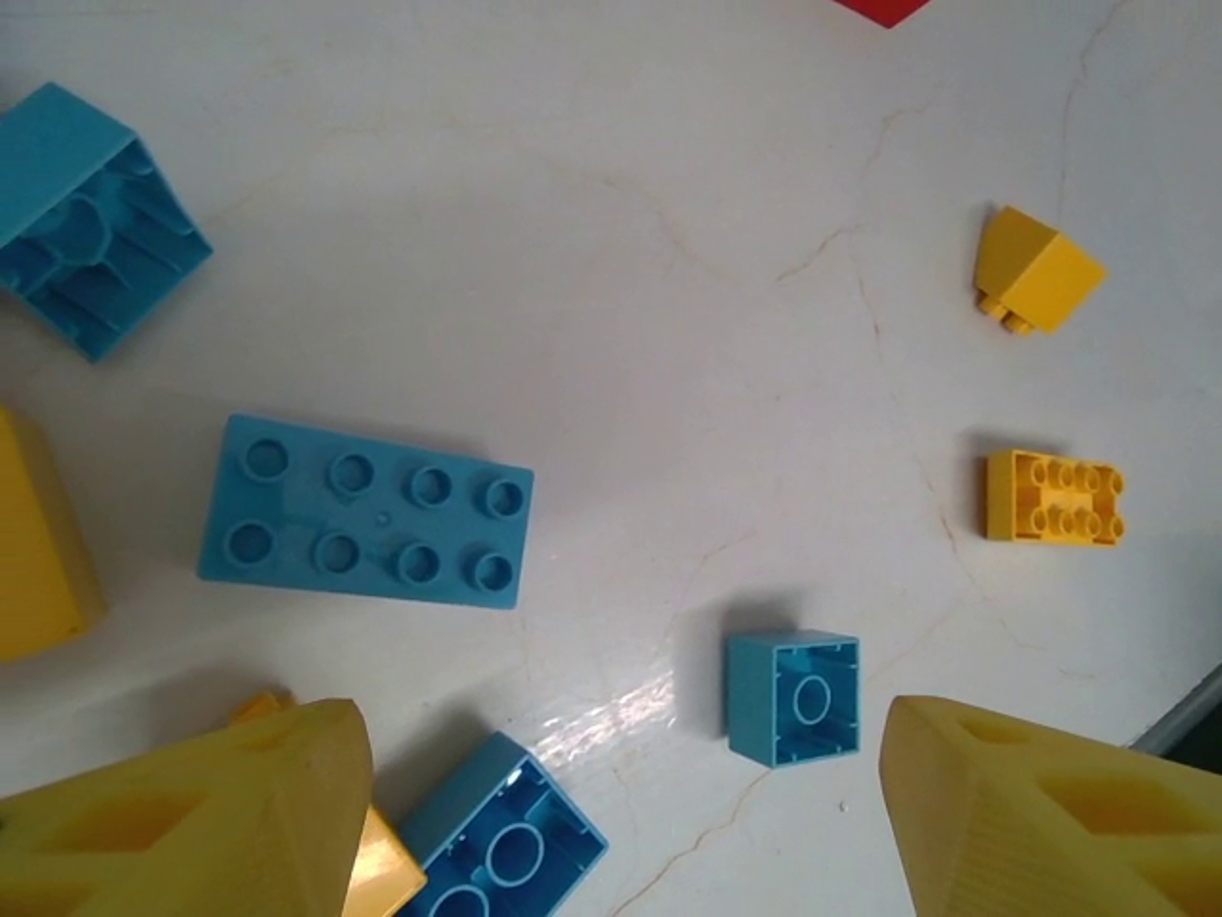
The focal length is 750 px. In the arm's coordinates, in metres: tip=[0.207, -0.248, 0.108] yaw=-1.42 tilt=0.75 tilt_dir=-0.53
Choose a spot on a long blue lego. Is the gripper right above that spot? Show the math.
Long blue lego: pixel (367, 509)
Going straight down, the gripper lands at: (421, 649)
Offset right in the image: about -0.016 m
Offset up in the image: about 0.032 m
Image right, in the arm's axes = (cos(yaw), sin(yaw)) = (cos(-1.42), sin(-1.42)) = (0.150, -0.989)
Image up, in the arm's axes = (-sin(yaw), cos(yaw)) = (0.989, 0.150)
Move = offset right * image right + offset up * image up = -0.016 * (0.150, -0.989) + 0.032 * (0.989, 0.150) = (0.029, 0.021) m
New position = tip + move = (0.207, -0.248) + (0.029, 0.021) = (0.236, -0.227) m
Length of the move = sqrt(0.029^2 + 0.021^2) = 0.036 m
Lined up (within 0.02 m)? 0.036 >= 0.02, so no
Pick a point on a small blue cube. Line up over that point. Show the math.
Small blue cube: pixel (793, 698)
Going straight down, the gripper lands at: (421, 649)
Offset right in the image: about 0.093 m
Offset up in the image: about -0.017 m
Image right, in the arm's axes = (cos(yaw), sin(yaw)) = (cos(-1.42), sin(-1.42)) = (0.150, -0.989)
Image up, in the arm's axes = (-sin(yaw), cos(yaw)) = (0.989, 0.150)
Move = offset right * image right + offset up * image up = 0.093 * (0.150, -0.989) + (-0.017) * (0.989, 0.150) = (-0.003, -0.095) m
New position = tip + move = (0.207, -0.248) + (-0.003, -0.095) = (0.204, -0.343) m
Length of the move = sqrt((-0.003)^2 + (-0.095)^2) = 0.095 m
Already lined up (within 0.02 m)? 0.095 >= 0.02, so no
